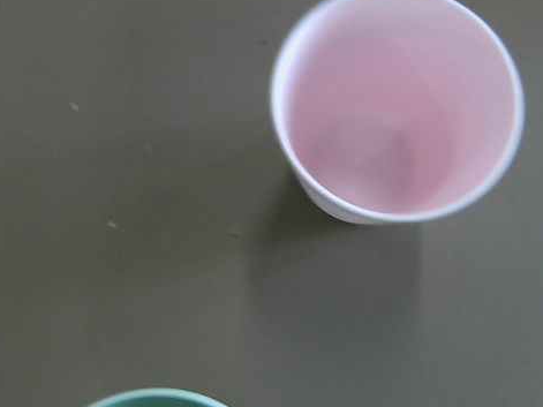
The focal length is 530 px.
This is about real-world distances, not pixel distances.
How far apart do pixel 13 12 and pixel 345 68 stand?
0.174 metres

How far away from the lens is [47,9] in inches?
10.57

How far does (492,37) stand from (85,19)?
0.632 feet

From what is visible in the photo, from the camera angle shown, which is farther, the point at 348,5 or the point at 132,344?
the point at 132,344

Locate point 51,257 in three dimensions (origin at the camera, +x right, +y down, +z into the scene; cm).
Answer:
(-10.4, 2.6, 24.6)

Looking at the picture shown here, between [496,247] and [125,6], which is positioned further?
[125,6]

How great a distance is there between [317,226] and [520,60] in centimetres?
12.5

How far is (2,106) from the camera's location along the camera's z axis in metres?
0.260

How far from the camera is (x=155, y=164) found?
253 millimetres

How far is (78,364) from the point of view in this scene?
23.7cm

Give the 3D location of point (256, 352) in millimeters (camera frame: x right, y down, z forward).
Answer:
(-7, 67, 237)

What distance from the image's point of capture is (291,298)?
241mm

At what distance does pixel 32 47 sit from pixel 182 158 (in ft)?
0.317

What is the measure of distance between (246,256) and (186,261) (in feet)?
0.092

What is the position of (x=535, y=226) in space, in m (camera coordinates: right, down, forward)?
(0.118, 0.010, 0.245)

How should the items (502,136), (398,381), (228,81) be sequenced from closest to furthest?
(502,136) → (398,381) → (228,81)

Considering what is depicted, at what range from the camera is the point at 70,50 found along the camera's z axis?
264 millimetres

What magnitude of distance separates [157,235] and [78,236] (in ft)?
0.123

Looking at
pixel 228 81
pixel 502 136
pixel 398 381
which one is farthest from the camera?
pixel 228 81

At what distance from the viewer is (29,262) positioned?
24.6cm

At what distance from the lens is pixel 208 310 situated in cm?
24.0

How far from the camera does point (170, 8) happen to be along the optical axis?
26.7 cm

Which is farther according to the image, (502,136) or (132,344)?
(132,344)
